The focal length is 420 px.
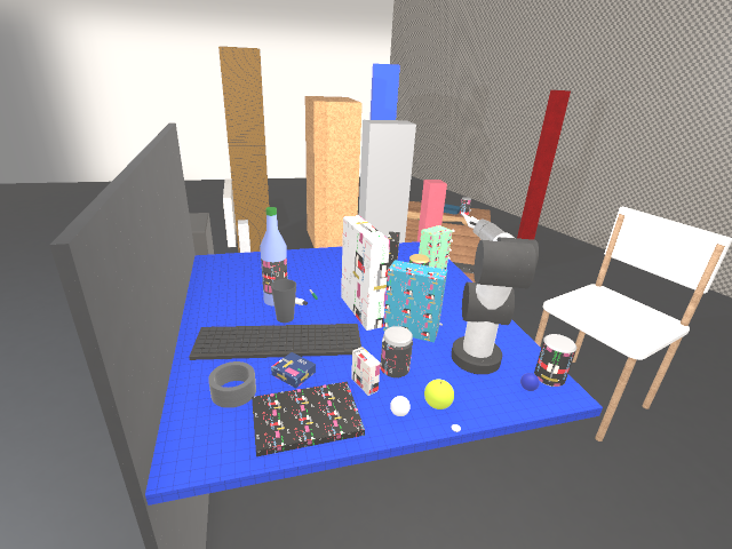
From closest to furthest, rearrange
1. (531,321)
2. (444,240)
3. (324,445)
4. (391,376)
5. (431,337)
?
1. (324,445)
2. (391,376)
3. (431,337)
4. (444,240)
5. (531,321)

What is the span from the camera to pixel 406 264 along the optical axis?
1146mm

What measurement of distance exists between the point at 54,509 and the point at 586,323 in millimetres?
2047

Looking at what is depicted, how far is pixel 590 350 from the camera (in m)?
2.338

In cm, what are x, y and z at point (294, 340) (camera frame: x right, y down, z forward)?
(-19.0, 17.5, 111.9)

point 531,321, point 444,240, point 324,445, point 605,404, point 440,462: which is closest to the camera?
point 324,445

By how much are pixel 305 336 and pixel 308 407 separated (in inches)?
10.34

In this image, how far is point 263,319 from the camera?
1.229 meters

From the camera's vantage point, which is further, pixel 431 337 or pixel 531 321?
pixel 531 321

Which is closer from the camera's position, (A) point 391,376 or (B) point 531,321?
(A) point 391,376

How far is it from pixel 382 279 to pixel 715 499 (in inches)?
60.47

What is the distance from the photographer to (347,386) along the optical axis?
972 millimetres

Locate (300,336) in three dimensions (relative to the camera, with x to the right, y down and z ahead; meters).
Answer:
(-0.177, 0.168, 1.135)

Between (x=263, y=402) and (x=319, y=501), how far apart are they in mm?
754

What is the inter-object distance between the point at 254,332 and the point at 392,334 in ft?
1.287

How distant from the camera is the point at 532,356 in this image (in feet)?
3.724

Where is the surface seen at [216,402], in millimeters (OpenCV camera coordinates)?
(-326, 278, 917)

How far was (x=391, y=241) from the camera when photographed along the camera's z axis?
4.500 ft

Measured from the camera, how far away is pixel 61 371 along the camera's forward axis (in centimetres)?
198.4

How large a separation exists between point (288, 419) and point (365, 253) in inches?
18.37

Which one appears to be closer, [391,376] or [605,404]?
[391,376]

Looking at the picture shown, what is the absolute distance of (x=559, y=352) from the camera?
3.219 feet

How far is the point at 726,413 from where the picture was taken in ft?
6.393
